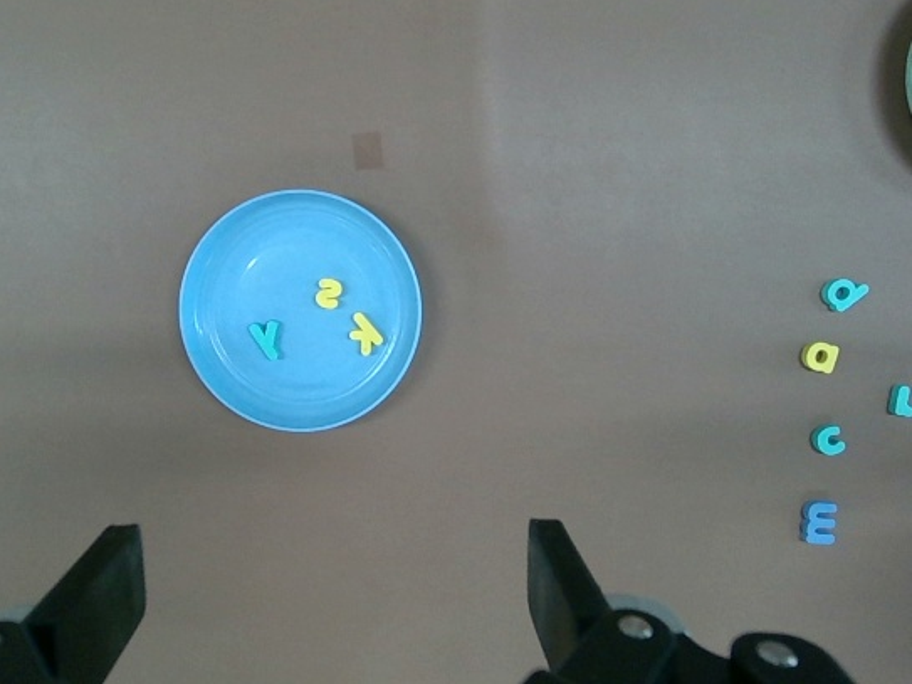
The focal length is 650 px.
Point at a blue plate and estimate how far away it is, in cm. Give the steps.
Location: (301, 305)
Endpoints: (300, 190), (300, 431)
Size in pixels = 431 − 190 = 241 px
Real size ≈ 19.8 cm
Depth = focal length × real size / size in pixels = 650 × 19.8 / 241 = 53.4 cm
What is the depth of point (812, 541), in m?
0.555
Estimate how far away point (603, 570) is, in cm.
56.5
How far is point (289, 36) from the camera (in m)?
0.537
